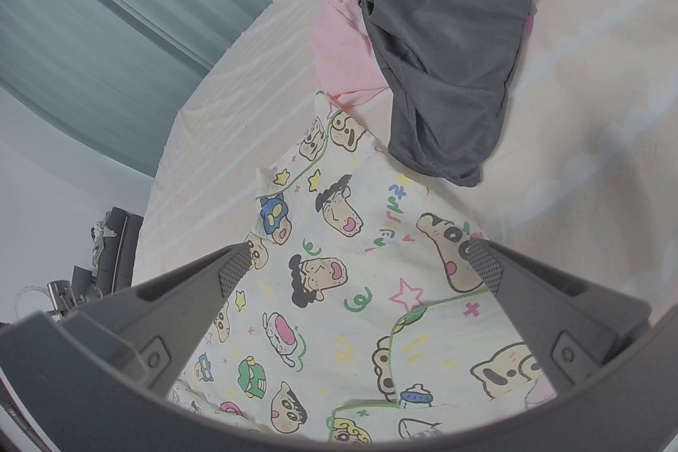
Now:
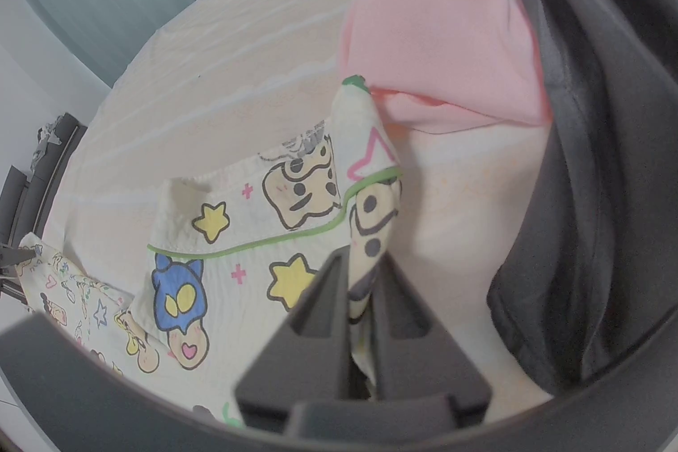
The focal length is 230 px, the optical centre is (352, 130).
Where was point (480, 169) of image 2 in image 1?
[377, 109]
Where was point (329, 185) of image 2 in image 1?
[321, 136]
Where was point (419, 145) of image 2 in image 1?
[356, 110]
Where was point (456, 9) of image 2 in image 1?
[350, 54]
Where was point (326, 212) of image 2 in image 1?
[322, 146]
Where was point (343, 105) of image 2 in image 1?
[318, 103]
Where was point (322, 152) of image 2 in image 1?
[316, 126]
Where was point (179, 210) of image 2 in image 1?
[265, 178]
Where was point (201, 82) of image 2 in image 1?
[248, 129]
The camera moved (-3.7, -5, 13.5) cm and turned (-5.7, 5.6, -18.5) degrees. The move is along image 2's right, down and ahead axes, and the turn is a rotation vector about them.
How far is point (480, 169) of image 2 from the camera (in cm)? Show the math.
In image 1: (377, 109)
Lens distortion: too large to triangulate
Estimated depth ≈ 7.9 cm
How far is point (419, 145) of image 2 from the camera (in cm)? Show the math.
In image 1: (356, 110)
Lens distortion: small
Without the rotation = (356, 110) rotated by (5.7, -5.6, 18.5) degrees = (344, 86)
Parallax in x = 344 - 419 = -75 px
Pixels from centre = 344 - 352 = -8 px
Depth = (focal length · move right - pixels from centre · move ahead) / parallax = (230 · (-3.7) - (-8) · 13.5) / (-75) = (-851 - (-108)) / (-75) = -743 / (-75) = 9.9 cm
